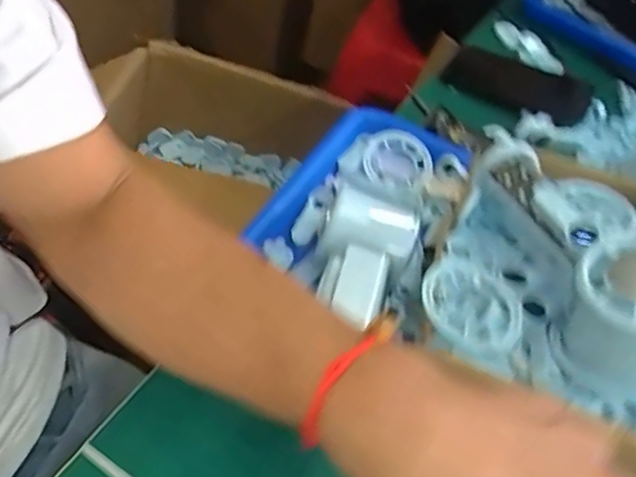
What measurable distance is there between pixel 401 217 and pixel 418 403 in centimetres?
18.4

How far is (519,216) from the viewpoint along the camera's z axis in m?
0.340

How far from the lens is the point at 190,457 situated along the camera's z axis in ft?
0.994

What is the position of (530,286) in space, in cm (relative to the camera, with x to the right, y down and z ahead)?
(12.7, 2.9, 33.4)

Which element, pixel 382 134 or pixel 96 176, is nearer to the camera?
pixel 96 176

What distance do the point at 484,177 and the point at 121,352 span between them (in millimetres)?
331

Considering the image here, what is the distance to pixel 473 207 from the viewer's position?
0.379m

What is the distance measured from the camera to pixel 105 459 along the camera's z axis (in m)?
0.305

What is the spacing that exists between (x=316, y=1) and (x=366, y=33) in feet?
0.726

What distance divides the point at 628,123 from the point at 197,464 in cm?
51.3

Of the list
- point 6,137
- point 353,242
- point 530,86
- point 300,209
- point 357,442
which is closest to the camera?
point 357,442

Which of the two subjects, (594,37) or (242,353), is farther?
(594,37)

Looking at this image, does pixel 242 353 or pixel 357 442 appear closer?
pixel 357 442

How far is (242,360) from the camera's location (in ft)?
0.752

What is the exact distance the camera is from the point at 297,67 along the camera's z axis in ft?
5.016

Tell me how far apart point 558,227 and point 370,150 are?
20.2 cm

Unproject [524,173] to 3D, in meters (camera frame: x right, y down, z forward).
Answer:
(0.129, -0.041, 0.350)

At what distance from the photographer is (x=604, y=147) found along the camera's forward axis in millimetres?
538

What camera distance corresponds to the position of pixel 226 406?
0.307 metres

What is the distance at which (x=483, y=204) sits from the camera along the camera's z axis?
0.377 metres

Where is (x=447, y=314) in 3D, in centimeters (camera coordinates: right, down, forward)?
(7.2, 4.2, 31.0)

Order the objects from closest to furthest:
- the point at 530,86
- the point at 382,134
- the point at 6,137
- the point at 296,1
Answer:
1. the point at 6,137
2. the point at 382,134
3. the point at 530,86
4. the point at 296,1

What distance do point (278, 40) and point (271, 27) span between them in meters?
0.045
